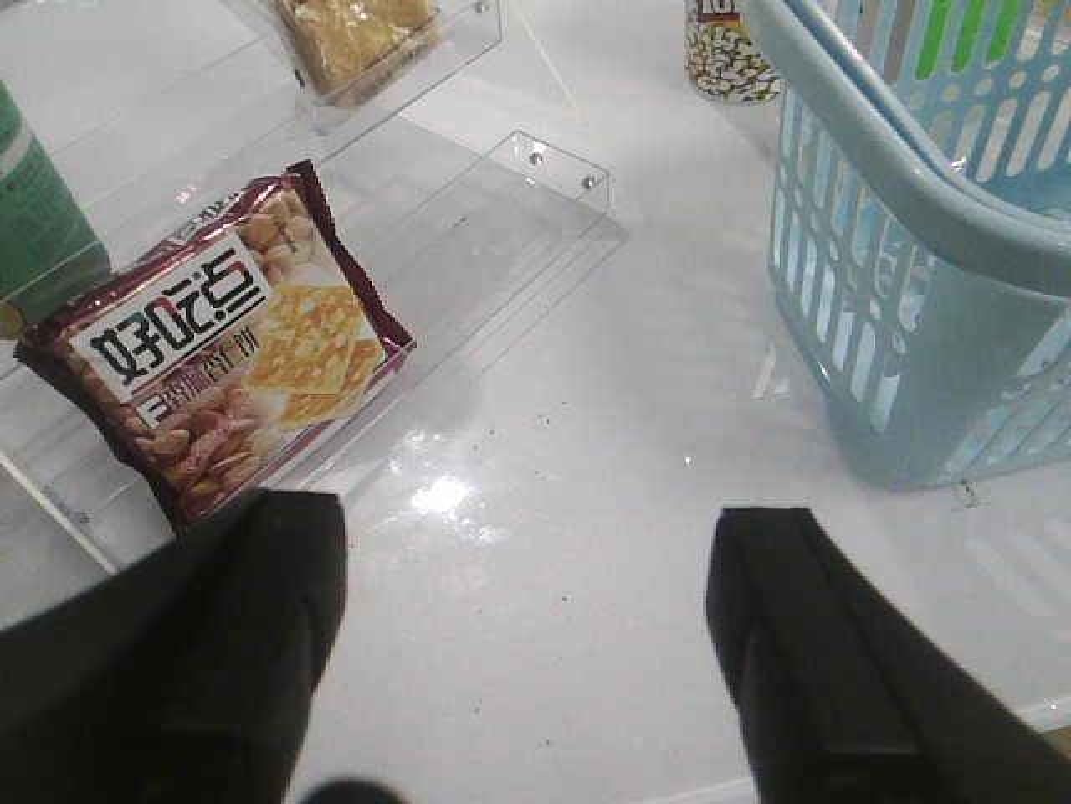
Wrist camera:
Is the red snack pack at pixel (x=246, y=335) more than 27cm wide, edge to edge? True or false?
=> False
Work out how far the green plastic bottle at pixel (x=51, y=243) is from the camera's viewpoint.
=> 34.2cm
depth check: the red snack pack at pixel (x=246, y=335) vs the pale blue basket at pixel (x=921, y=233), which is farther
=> The red snack pack
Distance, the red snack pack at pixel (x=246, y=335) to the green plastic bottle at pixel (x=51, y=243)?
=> 8.4cm
